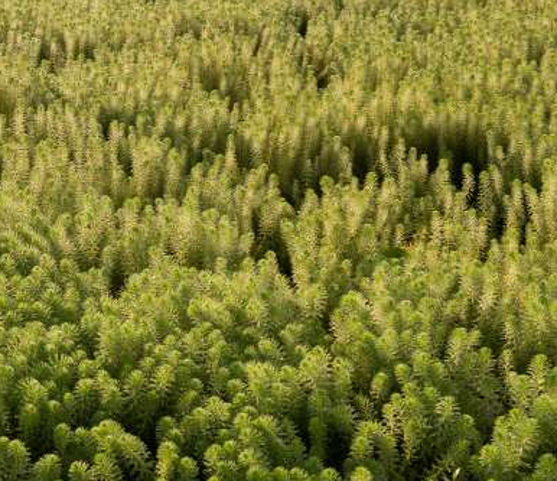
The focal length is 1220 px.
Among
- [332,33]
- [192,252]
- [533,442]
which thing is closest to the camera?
[533,442]

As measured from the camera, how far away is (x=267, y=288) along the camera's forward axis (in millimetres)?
4468

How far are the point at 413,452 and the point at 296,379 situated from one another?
0.42m

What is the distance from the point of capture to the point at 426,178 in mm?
5912

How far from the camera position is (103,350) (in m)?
4.07

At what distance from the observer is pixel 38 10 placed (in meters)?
8.32

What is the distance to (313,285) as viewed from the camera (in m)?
4.52

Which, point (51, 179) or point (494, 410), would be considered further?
point (51, 179)

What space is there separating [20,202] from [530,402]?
2.26m

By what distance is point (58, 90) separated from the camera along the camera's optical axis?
22.2 feet

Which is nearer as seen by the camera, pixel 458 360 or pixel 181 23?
pixel 458 360

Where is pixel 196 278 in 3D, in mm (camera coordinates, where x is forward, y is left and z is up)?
(4557, 304, -138)

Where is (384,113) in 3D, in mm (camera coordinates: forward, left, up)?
(6319, -540, 653)

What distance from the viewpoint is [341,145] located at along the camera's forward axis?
19.9ft

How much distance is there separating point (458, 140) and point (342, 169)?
0.77 meters

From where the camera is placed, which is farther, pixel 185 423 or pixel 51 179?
pixel 51 179

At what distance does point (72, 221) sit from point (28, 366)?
1187mm

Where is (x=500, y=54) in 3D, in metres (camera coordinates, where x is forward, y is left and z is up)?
(7.48, -1.33, 1.13)

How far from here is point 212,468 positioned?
370 cm

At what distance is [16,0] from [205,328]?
210 inches

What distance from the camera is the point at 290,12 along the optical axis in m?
8.52

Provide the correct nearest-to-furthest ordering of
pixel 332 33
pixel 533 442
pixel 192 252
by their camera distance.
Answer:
pixel 533 442 → pixel 192 252 → pixel 332 33

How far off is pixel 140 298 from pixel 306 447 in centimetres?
80
